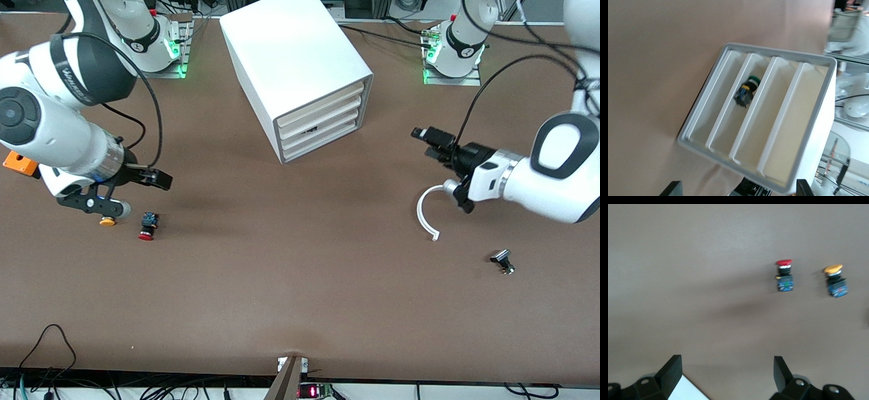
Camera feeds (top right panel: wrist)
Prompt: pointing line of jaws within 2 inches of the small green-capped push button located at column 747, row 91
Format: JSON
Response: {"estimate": false}

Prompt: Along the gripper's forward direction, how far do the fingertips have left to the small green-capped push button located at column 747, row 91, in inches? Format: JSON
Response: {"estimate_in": 12.1}

